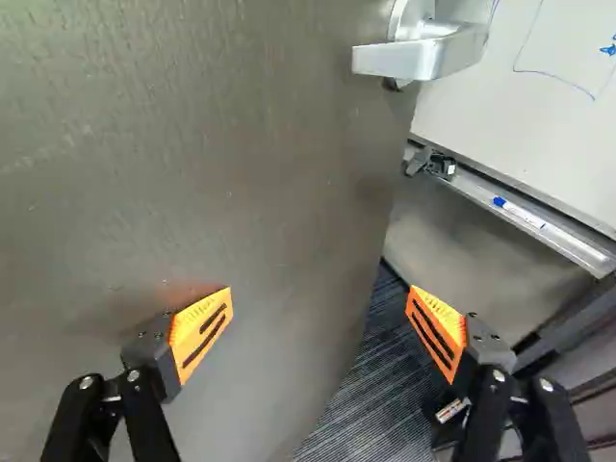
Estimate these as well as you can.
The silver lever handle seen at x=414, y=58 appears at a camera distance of 0.14 metres.
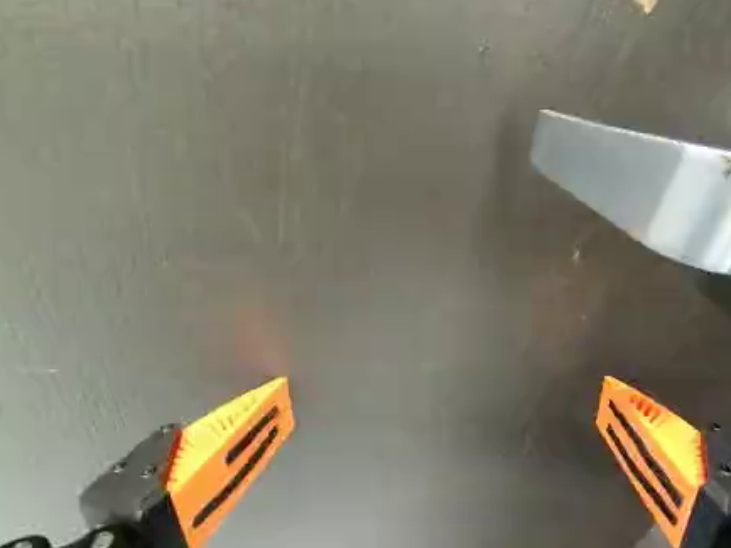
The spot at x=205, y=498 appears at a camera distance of 0.13 metres.
